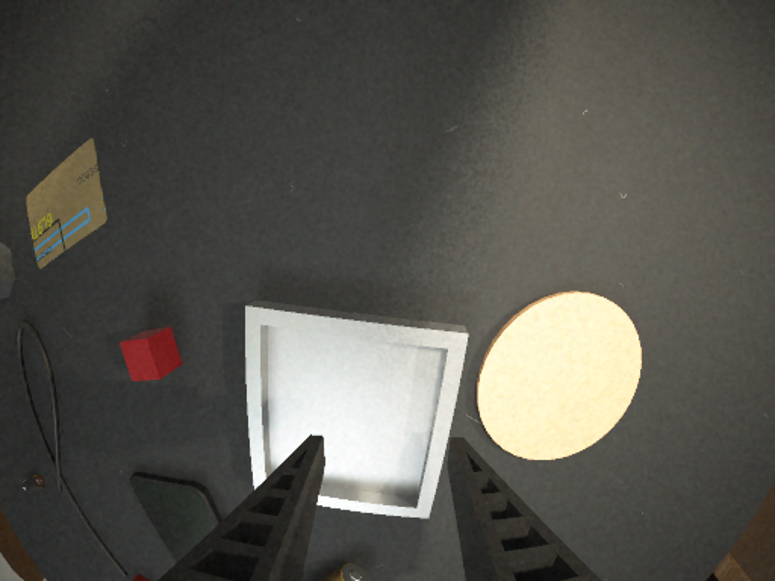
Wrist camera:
From the wrist camera view, how far is the coaster located at (559, 375) from the fingertips, in cm? Answer in a sentence.
The coaster located at (559, 375) is located 9.2 centimeters from the end effector's fingertips.
Check: the battery located at (34, 483) lies to the left of the end effector? Answer yes or no.
Yes
L/R offset to the block located at (150, 354) from the tips, in cm? Answer in a sentence.
The side offset from the fingertips to the block located at (150, 354) works out to 11.2 centimeters left.
how far ahead along the gripper direction is the phone located at (176, 510)
I need it in cm. Answer in a sentence.
In the pointing direction, the distance still to close between the jaws and the phone located at (176, 510) is 4.8 centimeters.
